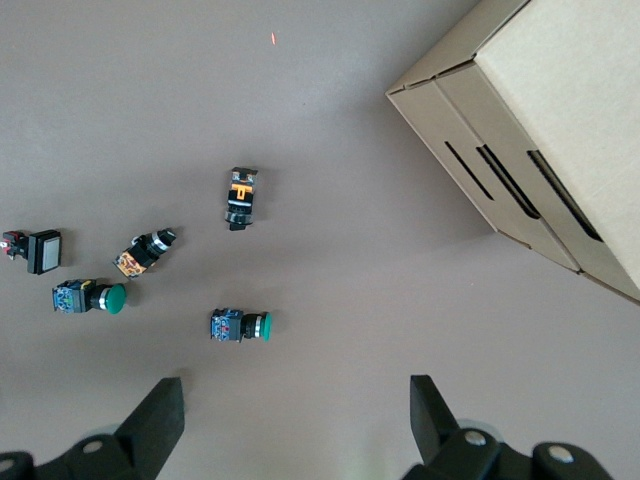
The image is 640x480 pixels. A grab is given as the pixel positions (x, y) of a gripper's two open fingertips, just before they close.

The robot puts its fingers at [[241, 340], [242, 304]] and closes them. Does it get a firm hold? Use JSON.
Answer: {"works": true}

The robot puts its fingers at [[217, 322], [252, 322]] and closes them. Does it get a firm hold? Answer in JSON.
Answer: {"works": false, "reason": "too_narrow"}

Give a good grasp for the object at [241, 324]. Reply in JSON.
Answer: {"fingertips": [[247, 346], [251, 300]]}

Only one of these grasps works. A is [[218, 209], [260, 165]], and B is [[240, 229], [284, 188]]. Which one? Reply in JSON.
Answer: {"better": "A", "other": "finger_hits_object"}

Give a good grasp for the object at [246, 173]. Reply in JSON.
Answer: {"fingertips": [[223, 196], [262, 202]]}

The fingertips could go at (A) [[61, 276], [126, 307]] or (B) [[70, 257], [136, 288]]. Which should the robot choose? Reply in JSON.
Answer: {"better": "A", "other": "slips"}

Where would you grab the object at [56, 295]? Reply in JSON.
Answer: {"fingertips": [[92, 272], [95, 311]]}

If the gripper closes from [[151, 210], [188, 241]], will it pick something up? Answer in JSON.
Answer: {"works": false, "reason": "slips"}

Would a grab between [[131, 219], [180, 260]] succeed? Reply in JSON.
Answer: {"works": true}

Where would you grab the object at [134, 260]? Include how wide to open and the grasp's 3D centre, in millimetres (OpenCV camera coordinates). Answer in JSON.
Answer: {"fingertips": [[130, 232], [166, 263]], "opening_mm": 58, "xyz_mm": [-224, 8, 496]}

